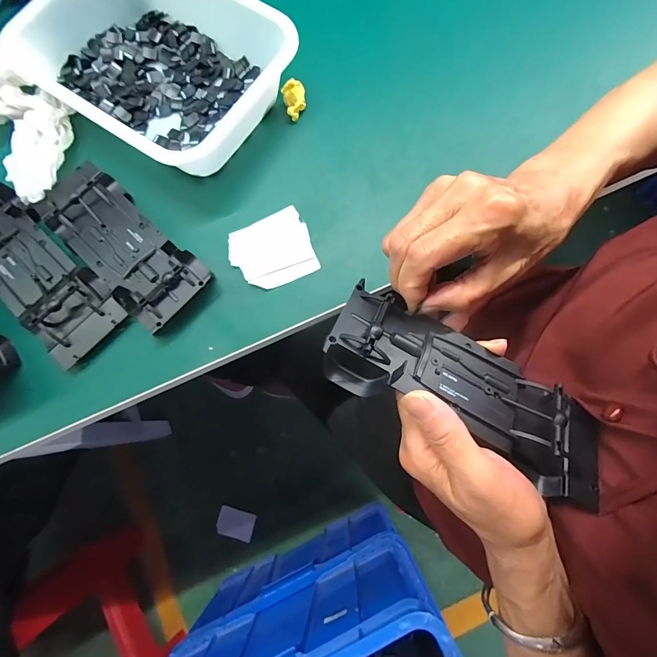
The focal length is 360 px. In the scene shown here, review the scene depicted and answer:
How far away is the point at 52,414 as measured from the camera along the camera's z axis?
324 millimetres

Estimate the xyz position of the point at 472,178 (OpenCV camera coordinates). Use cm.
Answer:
(8.6, -9.0, 21.8)

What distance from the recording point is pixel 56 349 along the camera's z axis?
1.071 ft

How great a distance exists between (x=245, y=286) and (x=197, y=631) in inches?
28.77

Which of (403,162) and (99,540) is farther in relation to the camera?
(99,540)

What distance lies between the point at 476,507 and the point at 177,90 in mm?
470

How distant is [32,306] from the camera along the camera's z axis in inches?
12.91

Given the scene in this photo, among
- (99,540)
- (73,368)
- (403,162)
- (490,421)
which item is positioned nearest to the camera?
(490,421)

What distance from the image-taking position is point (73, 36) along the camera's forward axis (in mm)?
380

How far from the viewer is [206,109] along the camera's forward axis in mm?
384

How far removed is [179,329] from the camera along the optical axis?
0.340m

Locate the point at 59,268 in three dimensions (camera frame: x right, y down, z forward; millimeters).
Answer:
(-249, -56, 335)

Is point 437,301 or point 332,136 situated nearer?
point 437,301

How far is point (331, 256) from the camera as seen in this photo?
1.156ft

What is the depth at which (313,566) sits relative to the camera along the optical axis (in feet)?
2.322

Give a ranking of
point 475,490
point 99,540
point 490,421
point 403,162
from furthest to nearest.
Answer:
point 99,540, point 403,162, point 490,421, point 475,490

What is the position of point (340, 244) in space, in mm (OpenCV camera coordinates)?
(12, -82, 355)

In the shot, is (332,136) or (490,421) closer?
(490,421)

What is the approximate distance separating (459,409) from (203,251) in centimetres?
27.0

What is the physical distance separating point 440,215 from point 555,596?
0.816ft

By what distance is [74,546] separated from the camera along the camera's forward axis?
2.812 ft

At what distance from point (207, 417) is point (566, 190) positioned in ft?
3.152

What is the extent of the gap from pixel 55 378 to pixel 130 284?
11.2 centimetres
